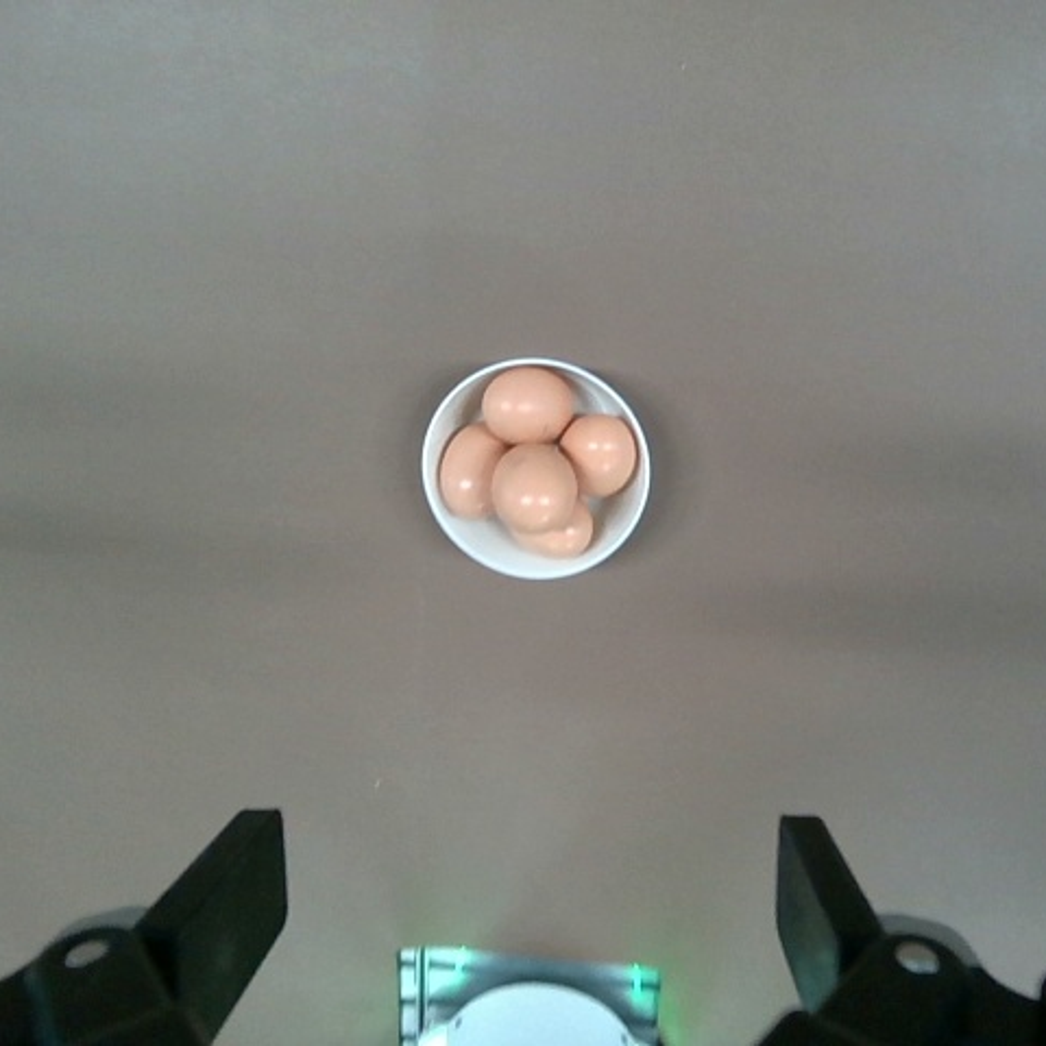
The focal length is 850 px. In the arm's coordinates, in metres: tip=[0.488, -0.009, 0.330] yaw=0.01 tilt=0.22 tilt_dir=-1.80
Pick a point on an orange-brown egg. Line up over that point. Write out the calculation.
Orange-brown egg: at (600, 445)
Going straight down, the gripper lands at: (595, 463)
Error right in the image: about 0.003 m
Error up in the image: about 0.008 m
Image right, in the arm's axes = (cos(yaw), sin(yaw)) = (cos(0.01), sin(0.01)) = (1.000, 0.010)
Image up, in the arm's axes = (-sin(yaw), cos(yaw)) = (-0.010, 1.000)
Move = error right * image right + error up * image up = 0.003 * (1.000, 0.010) + 0.008 * (-0.010, 1.000) = (0.003, 0.008) m
Goal = tip + move = (0.488, -0.009) + (0.003, 0.008) = (0.491, -0.001) m
Length of the move = sqrt(0.003^2 + 0.008^2) = 0.009 m
Already lined up (within 0.02 m)? 0.009 < 0.02, so yes
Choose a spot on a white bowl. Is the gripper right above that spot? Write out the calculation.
White bowl: at (484, 539)
Going straight down, the gripper lands at: (595, 463)
Error right in the image: about -0.061 m
Error up in the image: about -0.045 m
Image right, in the arm's axes = (cos(yaw), sin(yaw)) = (cos(0.01), sin(0.01)) = (1.000, 0.010)
Image up, in the arm's axes = (-sin(yaw), cos(yaw)) = (-0.010, 1.000)
Move = error right * image right + error up * image up = -0.061 * (1.000, 0.010) + (-0.045) * (-0.010, 1.000) = (-0.061, -0.046) m
Goal = tip + move = (0.488, -0.009) + (-0.061, -0.046) = (0.427, -0.055) m
Length of the move = sqrt((-0.061)^2 + (-0.046)^2) = 0.076 m
Lined up (within 0.02 m)? 0.076 >= 0.02, so no
